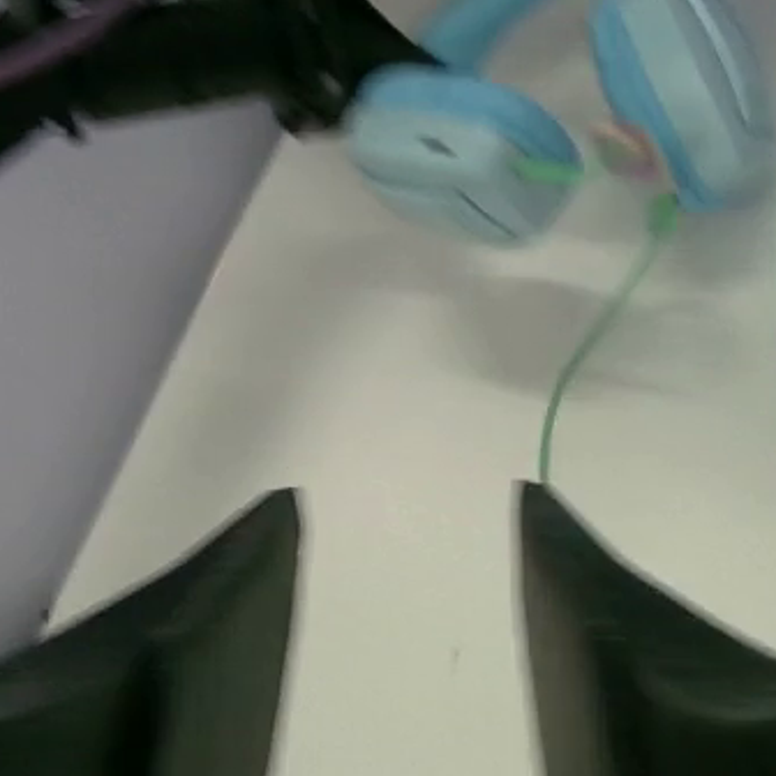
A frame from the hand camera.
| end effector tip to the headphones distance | 250 mm |
